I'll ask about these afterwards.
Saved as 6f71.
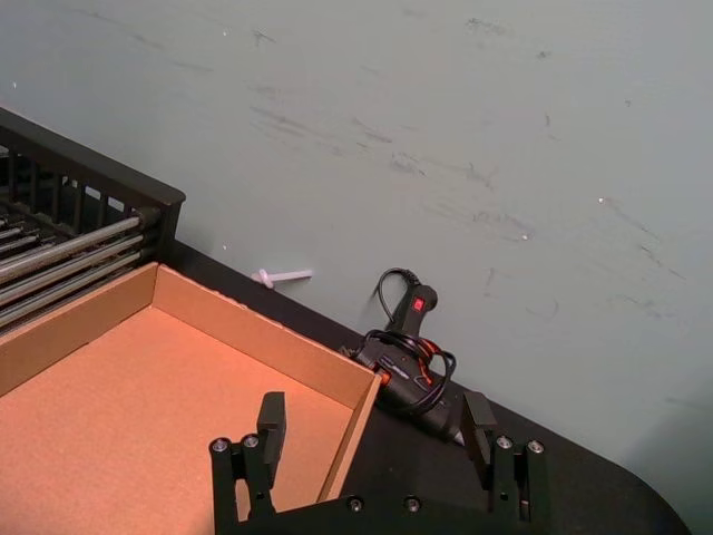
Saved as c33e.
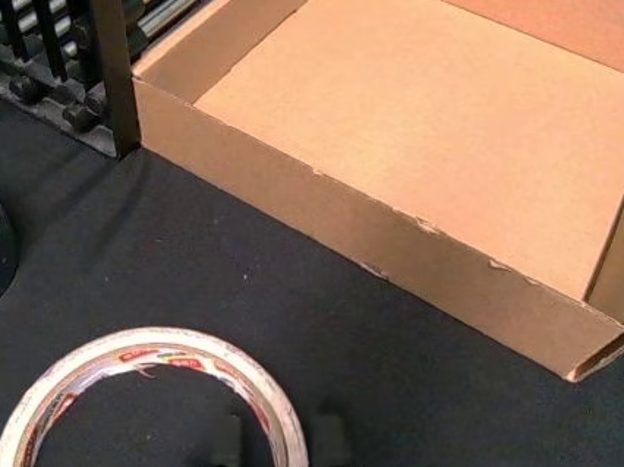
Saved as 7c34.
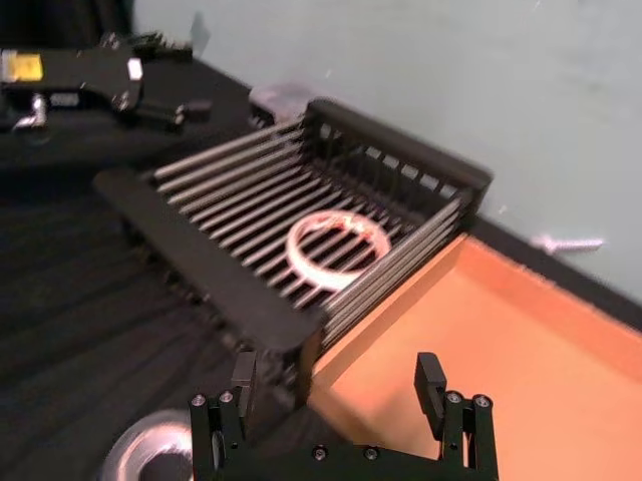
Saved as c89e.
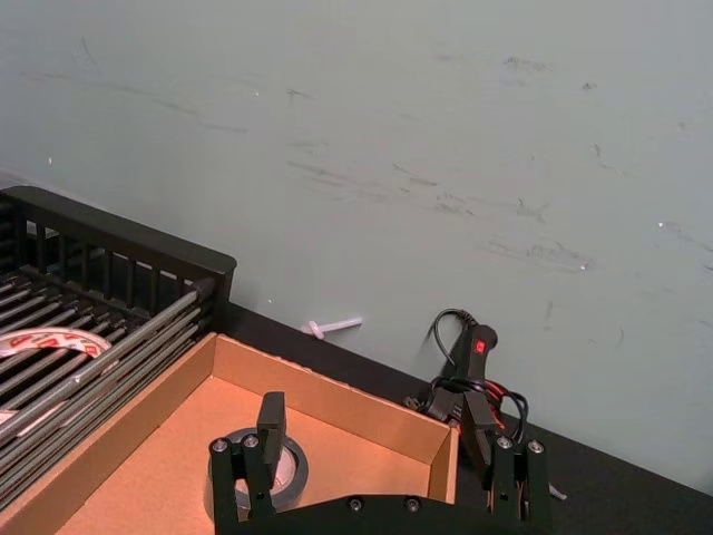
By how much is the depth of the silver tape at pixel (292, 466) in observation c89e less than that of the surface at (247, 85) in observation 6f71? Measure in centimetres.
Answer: 11.9 centimetres
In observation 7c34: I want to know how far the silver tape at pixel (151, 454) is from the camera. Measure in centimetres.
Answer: 23.2 centimetres
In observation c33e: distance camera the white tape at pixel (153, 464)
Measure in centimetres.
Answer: 17.3 centimetres
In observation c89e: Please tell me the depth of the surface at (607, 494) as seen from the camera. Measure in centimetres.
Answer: 35.3 centimetres
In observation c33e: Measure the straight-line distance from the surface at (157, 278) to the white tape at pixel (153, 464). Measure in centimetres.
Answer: 6.9 centimetres
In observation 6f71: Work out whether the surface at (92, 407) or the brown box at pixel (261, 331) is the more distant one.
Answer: the brown box at pixel (261, 331)
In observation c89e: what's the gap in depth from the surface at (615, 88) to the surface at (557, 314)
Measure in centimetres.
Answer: 6.5 centimetres
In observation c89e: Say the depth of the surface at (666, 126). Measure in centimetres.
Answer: 31.4 centimetres
